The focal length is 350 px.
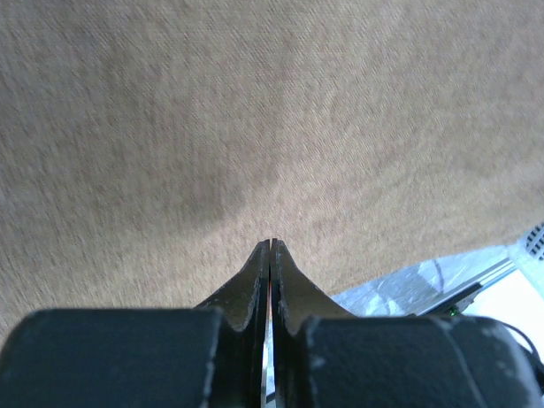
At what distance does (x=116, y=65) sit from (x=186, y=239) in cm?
7.8

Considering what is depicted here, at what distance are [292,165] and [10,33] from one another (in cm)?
10.9

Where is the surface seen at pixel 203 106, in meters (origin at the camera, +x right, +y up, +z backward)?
(-0.024, 0.033, -0.119)

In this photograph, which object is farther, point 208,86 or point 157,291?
point 157,291

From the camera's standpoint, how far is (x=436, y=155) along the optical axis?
0.22m

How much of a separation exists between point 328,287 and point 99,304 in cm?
15.3

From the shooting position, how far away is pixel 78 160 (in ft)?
0.36

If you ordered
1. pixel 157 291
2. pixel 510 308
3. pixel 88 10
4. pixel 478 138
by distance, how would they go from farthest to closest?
1. pixel 510 308
2. pixel 478 138
3. pixel 157 291
4. pixel 88 10

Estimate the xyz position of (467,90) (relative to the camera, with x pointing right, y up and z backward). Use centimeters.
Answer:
(11.3, 6.6, -19.8)

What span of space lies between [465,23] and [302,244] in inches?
5.47

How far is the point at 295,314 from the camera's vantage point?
0.244 feet

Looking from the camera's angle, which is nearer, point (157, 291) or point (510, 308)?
point (157, 291)

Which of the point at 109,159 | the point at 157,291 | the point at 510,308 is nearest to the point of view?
the point at 109,159

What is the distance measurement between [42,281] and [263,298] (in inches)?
3.68

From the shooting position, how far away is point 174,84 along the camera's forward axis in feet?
0.36

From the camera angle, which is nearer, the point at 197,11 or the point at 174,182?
the point at 197,11

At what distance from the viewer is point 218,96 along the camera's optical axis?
0.12 metres

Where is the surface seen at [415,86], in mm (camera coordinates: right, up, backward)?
(72, 60, -174)

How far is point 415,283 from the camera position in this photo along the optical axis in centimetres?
38.8

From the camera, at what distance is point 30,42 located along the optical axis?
0.09 m

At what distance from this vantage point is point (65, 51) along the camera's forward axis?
8.9 centimetres

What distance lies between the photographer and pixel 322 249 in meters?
0.22

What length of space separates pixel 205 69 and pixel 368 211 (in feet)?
0.46
